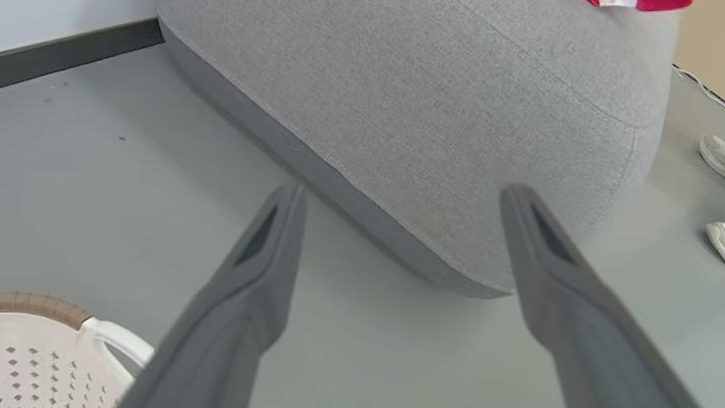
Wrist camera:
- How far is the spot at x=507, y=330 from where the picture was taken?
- ~62.6 centimeters.
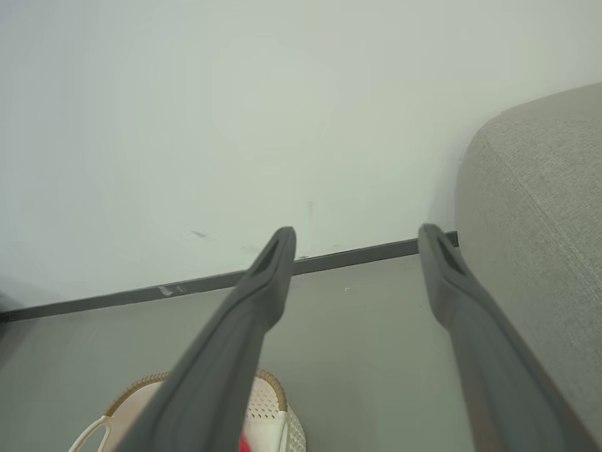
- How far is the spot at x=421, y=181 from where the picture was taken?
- ~52.0 centimeters.
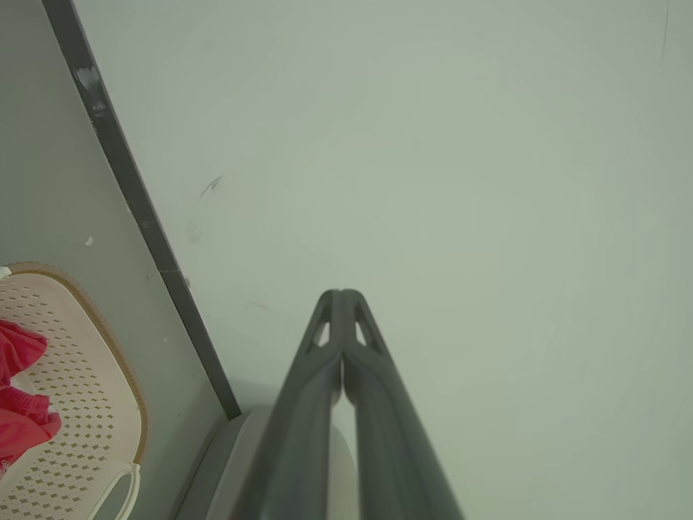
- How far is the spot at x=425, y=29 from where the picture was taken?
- ~42.9 centimeters.
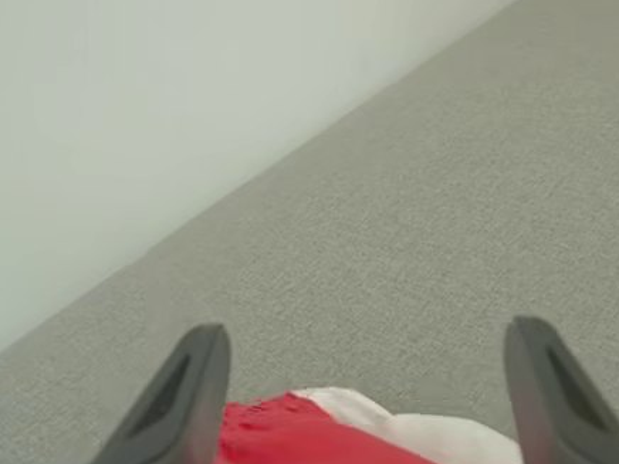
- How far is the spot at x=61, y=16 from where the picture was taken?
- ~46.0 centimeters.
